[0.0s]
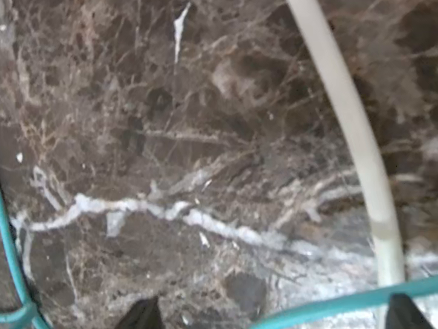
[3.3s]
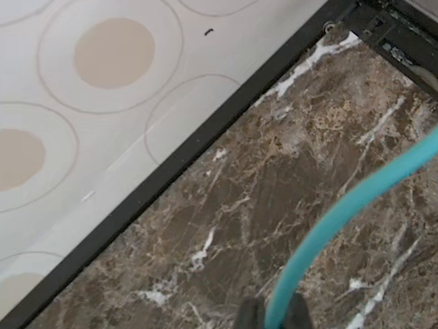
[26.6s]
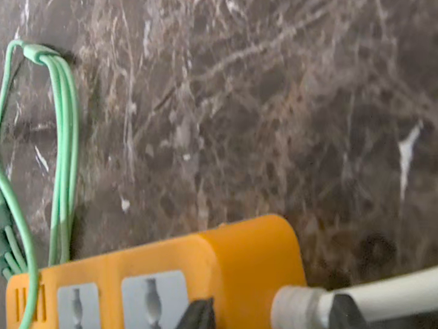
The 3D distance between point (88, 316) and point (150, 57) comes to 9.6 centimeters.
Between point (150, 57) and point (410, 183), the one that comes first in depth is point (410, 183).
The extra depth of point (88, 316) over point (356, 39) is 5.2 centimeters.
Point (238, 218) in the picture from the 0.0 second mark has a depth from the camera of 13.9 centimeters.
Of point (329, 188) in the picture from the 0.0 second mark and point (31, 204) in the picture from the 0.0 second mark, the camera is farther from point (31, 204) in the picture from the 0.0 second mark.
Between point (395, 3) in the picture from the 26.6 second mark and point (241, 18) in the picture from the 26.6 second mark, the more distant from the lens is point (241, 18) in the picture from the 26.6 second mark.
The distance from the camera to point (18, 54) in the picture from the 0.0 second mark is 17.4 centimeters.
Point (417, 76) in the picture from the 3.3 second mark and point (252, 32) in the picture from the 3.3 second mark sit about 14.4 centimeters from each other.
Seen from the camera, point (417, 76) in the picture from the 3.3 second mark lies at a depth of 28.0 centimeters.
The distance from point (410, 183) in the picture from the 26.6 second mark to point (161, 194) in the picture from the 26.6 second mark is 10.7 centimeters.
